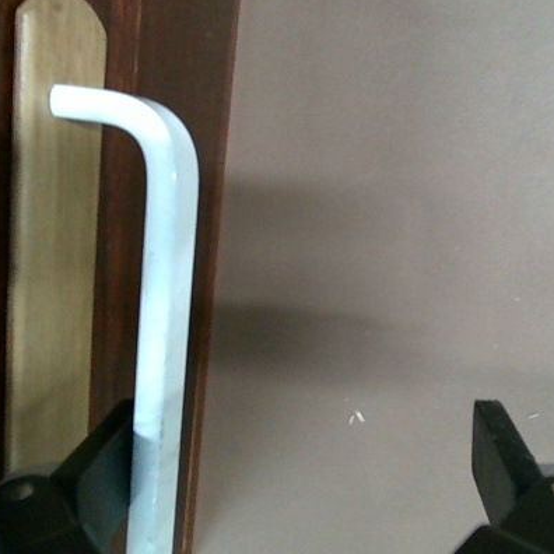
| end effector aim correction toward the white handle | Left: 3.4 centimeters, up: 8.7 centimeters |
